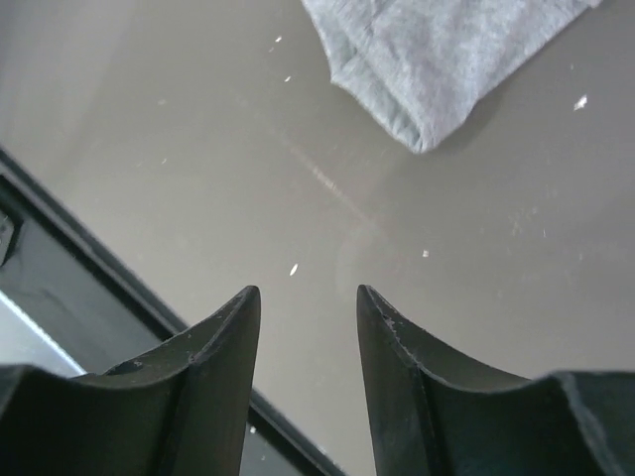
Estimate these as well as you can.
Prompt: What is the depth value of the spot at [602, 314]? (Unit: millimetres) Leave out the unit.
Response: 211

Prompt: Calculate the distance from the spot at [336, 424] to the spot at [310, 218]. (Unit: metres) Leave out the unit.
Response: 0.176

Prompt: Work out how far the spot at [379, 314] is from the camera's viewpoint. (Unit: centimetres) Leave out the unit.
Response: 11.1

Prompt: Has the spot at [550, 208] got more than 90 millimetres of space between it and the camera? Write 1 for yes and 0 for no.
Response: 1

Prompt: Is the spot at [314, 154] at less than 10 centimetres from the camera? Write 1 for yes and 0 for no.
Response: 0

